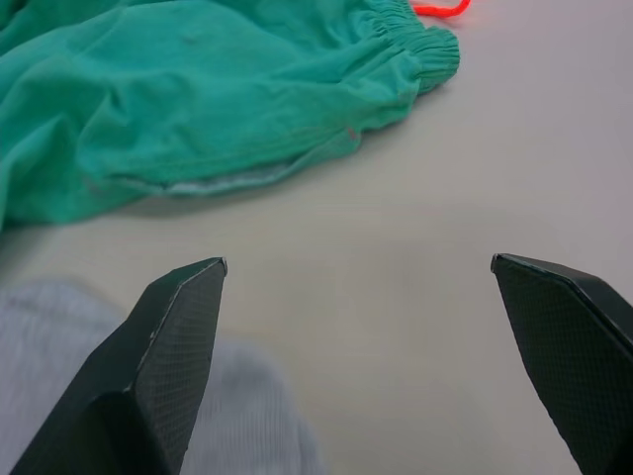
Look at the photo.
Q1. Looking at this photo, is the spot at <257, 190> or the spot at <364, 23> farther from where the picture was taken?
A1. spot at <364, 23>

Q2. Estimate the camera's range to the spot at <272, 24>. Report lengths in centimeters. Number only.
A2. 24.5

Q3. For this image, determine the depth of the spot at <287, 177>. Report lengths in centimeters. Number only.
A3. 19.7

Q4. What's the depth of the spot at <278, 67> in this frame (centimeters)? Number only.
A4. 21.6

Q5. What's the depth of the spot at <322, 182> in this frame (centimeters)? Number only.
A5. 19.2

